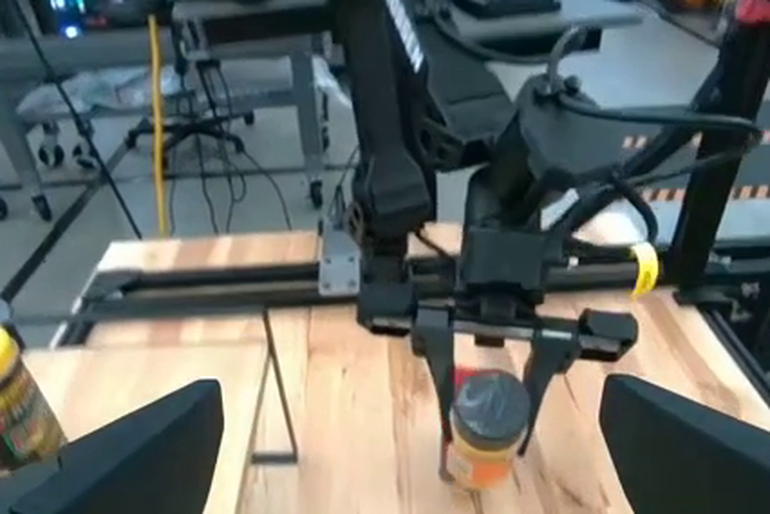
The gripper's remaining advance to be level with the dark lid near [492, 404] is 206 mm.
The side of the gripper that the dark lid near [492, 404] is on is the right.
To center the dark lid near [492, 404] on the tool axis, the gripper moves 63 mm to the right and 118 mm down.
